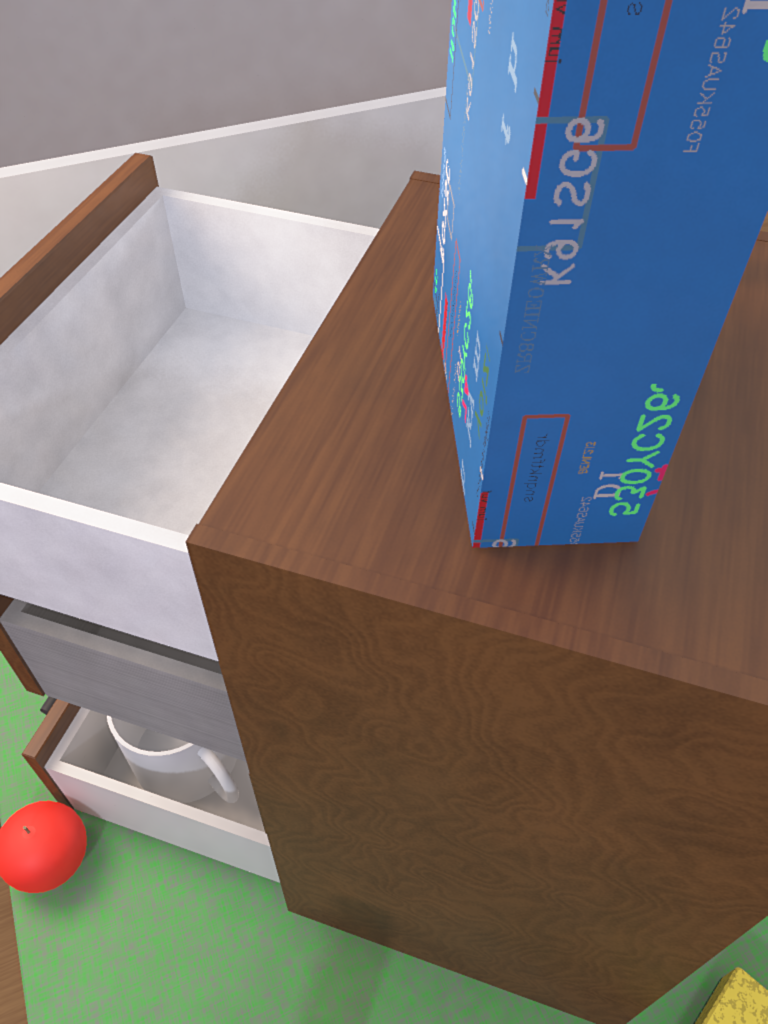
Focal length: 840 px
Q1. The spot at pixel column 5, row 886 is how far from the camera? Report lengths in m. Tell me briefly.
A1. Depth: 1.463 metres.

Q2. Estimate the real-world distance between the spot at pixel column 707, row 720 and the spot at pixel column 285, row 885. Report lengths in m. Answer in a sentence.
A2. My estimate is 0.423 metres.

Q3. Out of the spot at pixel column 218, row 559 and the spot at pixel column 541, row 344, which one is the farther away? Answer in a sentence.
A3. The spot at pixel column 218, row 559 lies farther out.

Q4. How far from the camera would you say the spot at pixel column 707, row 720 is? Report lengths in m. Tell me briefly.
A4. Roughly 0.276 metres.

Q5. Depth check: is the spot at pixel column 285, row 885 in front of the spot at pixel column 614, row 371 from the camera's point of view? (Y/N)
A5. N.

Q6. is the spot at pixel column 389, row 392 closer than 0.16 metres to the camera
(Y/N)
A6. N.

